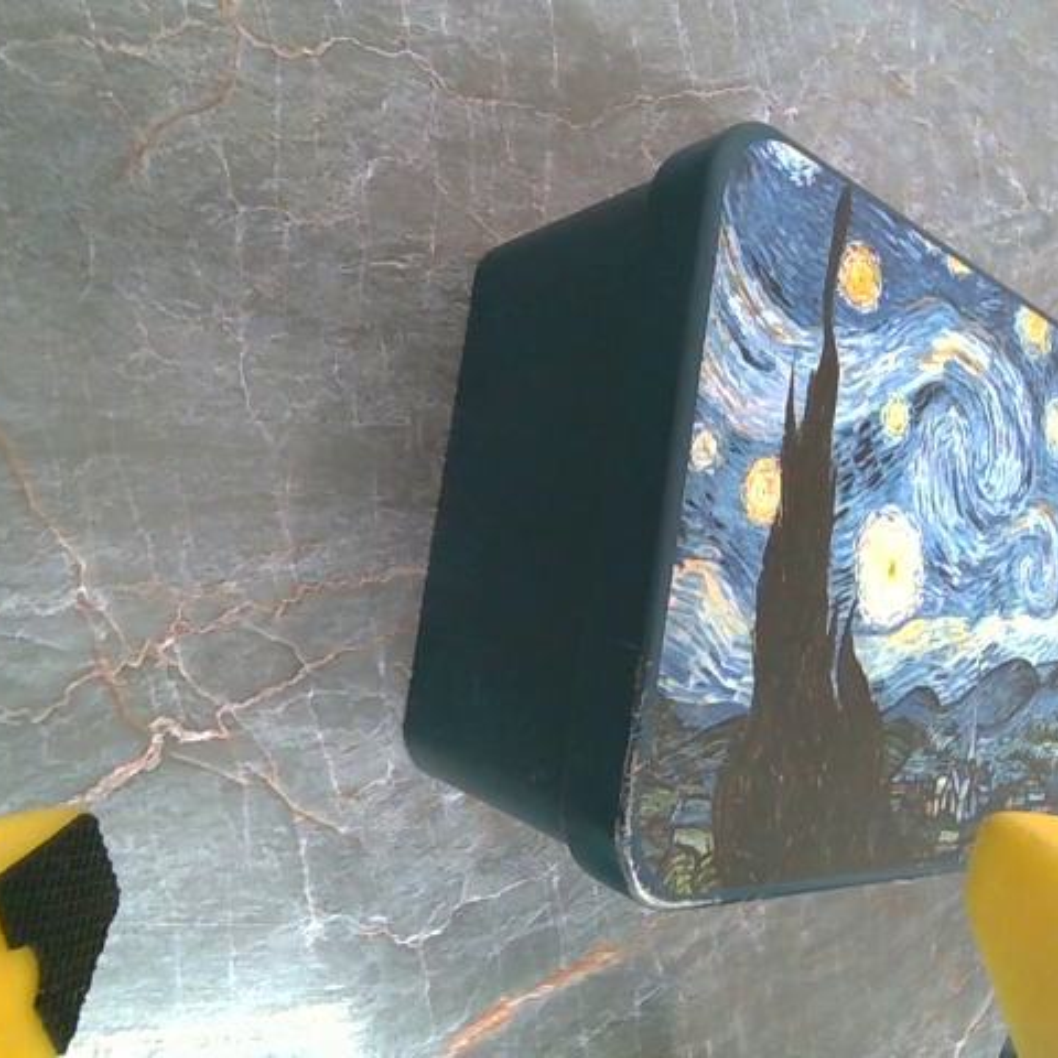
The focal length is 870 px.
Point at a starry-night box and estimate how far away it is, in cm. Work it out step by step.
Position in the image: (772, 594)
Edges: (732, 897), (839, 175)
Span in the image = sqrt((839 - 732)^2 + (897 - 175)^2) = 730 px
Physical span: about 12.5 cm
Depth = focal length * physical span / span in the image = 870 * 12.5 / 730 = 14.9 cm
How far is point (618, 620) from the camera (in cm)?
13.5
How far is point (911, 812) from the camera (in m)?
0.17
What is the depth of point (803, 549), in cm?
15.0
